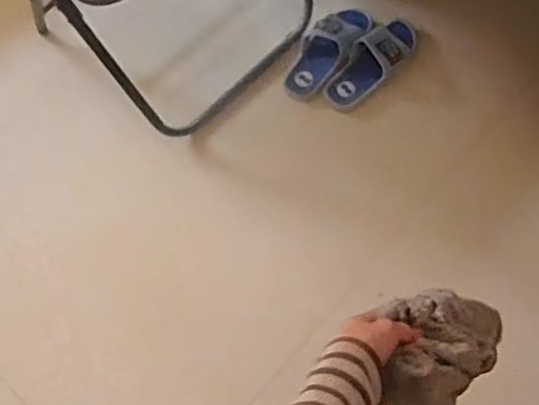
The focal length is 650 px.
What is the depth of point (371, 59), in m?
1.411
